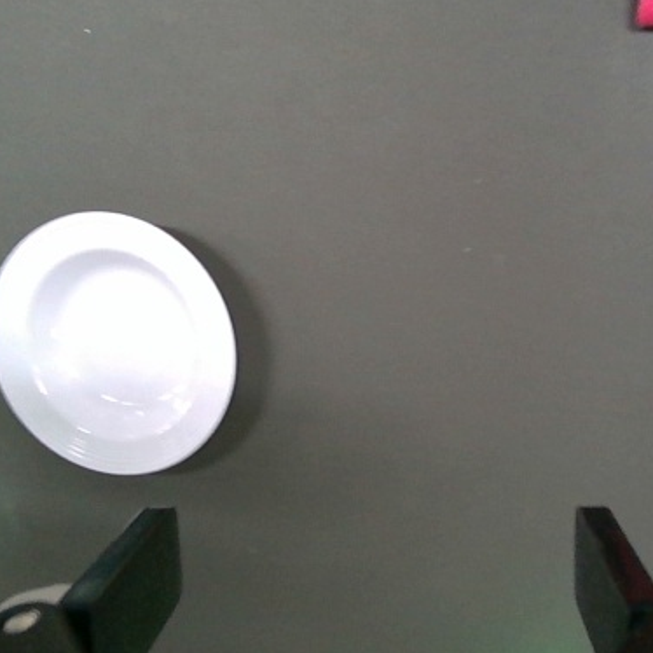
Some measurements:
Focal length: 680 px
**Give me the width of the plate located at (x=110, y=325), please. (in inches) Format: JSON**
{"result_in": 8.8}

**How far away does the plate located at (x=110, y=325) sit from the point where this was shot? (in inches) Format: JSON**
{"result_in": 22.6}

